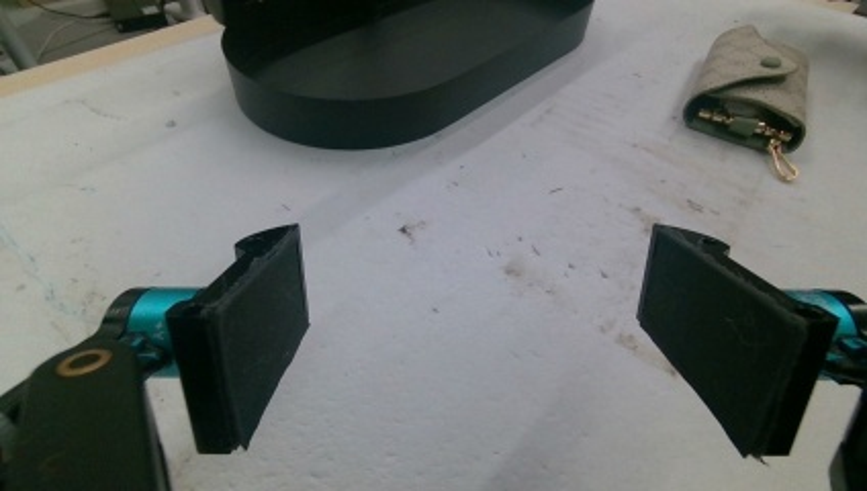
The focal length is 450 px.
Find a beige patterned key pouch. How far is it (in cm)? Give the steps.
Location: (747, 99)
Edge pixels: (702, 69), (804, 122)
Size in pixels = √((804 - 702)² + (122 - 69)²) = 115 px
True size ≈ 6.3 cm
Distance from the camera = focal length · true size / size in pixels = 450 · 6.3 / 115 = 24.7 cm
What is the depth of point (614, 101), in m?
0.287
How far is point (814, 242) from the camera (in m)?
0.209
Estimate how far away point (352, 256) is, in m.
0.188
